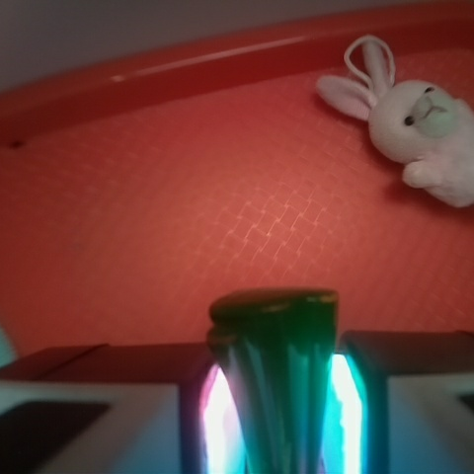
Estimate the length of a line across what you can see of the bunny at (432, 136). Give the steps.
True size ~ 4.7 cm
Edges: (403, 179), (458, 98)
Size in pixels = sqrt((458 - 403)**2 + (179 - 98)**2) = 98 px
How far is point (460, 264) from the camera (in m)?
0.170
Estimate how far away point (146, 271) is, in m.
0.164
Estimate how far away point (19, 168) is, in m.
0.165
